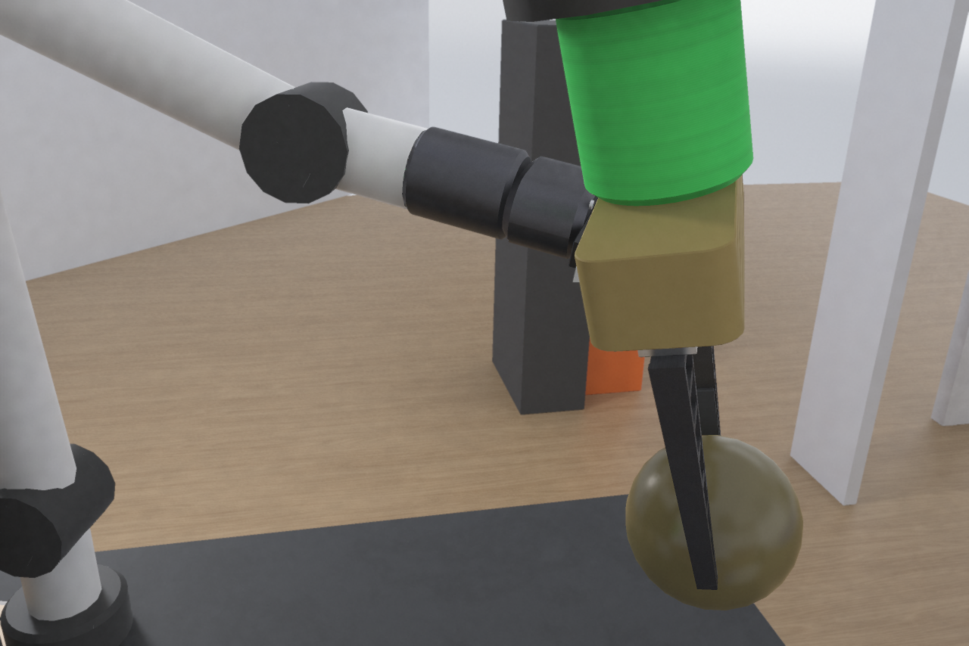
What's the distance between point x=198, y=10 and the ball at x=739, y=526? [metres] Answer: 4.09 m
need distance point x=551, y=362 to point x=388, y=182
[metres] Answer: 1.95 m
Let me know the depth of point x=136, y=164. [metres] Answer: 3.72 m
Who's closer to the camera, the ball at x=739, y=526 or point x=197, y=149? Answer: the ball at x=739, y=526
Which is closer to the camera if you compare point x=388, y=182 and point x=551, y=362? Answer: point x=388, y=182
